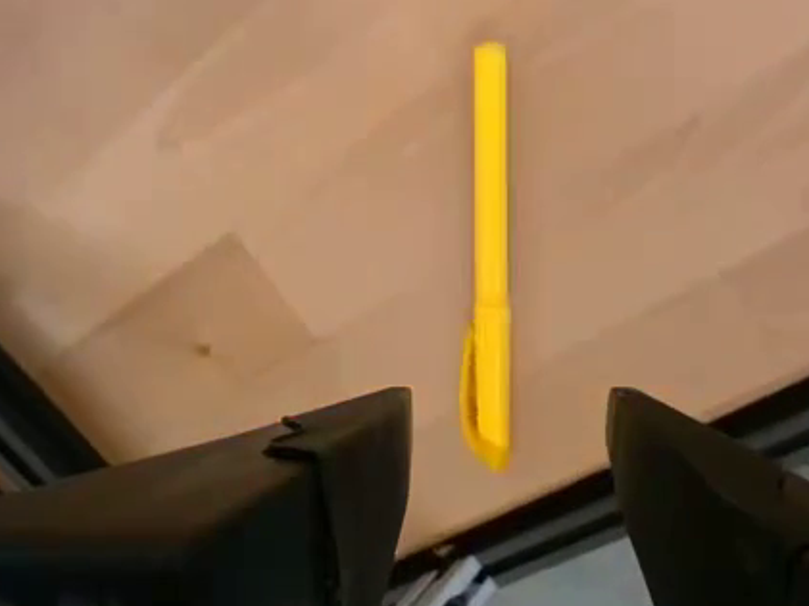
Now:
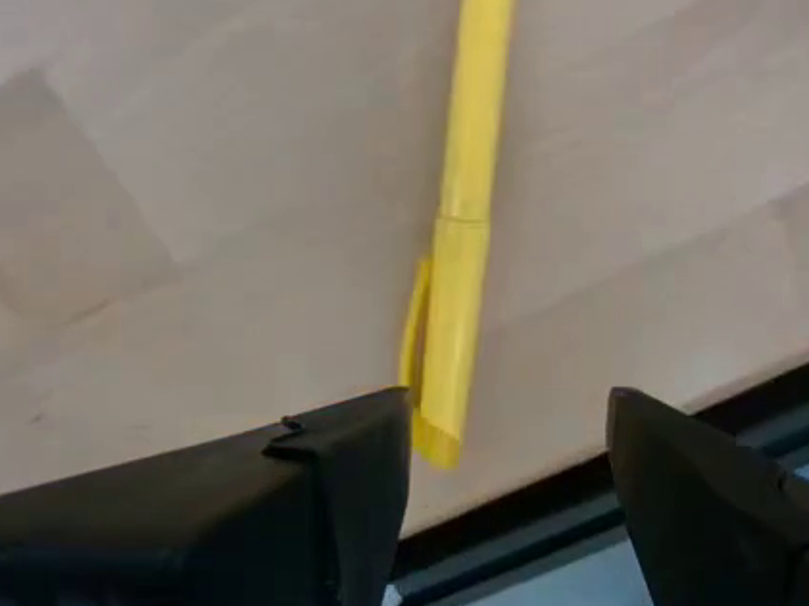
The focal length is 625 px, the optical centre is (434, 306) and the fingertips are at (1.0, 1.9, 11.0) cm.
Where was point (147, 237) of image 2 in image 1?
[298, 323]
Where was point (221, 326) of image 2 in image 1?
[348, 375]
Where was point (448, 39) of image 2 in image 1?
[470, 191]
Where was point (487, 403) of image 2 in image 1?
[528, 423]
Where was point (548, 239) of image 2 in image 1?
[557, 308]
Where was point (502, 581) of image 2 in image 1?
[564, 554]
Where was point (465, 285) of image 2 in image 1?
[498, 346]
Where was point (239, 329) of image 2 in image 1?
[358, 377]
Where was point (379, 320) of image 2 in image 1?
[446, 372]
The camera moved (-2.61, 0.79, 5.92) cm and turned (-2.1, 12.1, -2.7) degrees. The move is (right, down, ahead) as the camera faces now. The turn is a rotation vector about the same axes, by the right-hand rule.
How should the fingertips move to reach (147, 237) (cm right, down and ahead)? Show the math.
Same point in image 1: (298, 323)
Lens distortion: small
With the camera's turn undone = (298, 323) rotated by (2.1, -12.1, 2.7) degrees = (151, 290)
Disparity in y = 290 - 237 = 53 px
Pixels from centre = 290 - 306 = -16 px
Depth = (focal length × move down - pixels from centre × move ahead) / disparity = (625 × 0.79 - (-16) × 5.92) / 53 = (493.75 - (-94.72)) / 53 = 588.47 / 53 = 11.1 cm
Right of the camera = (x - centre x) × depth / focal length = (147 - 434) × 11.1 / 625 = -5.1 cm
Down from the camera = (y - centre y) × depth / focal length = (237 - 306) × 11.1 / 625 = -1.2 cm
Offset = (right, down, depth) - fingertips = (-5.1, -1.2, 11.1) - (1.0, 1.9, 11.0) = (-6.1, -3.1, 0.1) cm
Between the fingers? no
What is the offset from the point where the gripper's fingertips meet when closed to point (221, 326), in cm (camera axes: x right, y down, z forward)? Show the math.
Same point in image 1: (348, 375)
Lens distortion: small
With the camera's turn undone = (348, 375) rotated by (2.1, -12.1, 2.7) degrees = (205, 347)
Disparity in y = 347 - 326 = 21 px
Pixels from centre = 347 - 306 = 41 px
Depth = (focal length × move down - pixels from centre × move ahead) / disparity = (625 × 0.79 - 41 × 5.92) / 21 = (493.75 - 242.72) / 21 = 251.03 / 21 = 12.0 cm
Right of the camera = (x - centre x) × depth / focal length = (221 - 434) × 12.0 / 625 = -4.1 cm
Down from the camera = (y - centre y) × depth / focal length = (326 - 306) × 12.0 / 625 = 0.4 cm
Offset = (right, down, depth) - fingertips = (-4.1, 0.4, 12.0) - (1.0, 1.9, 11.0) = (-5.1, -1.5, 1.0) cm
Between the fingers? no
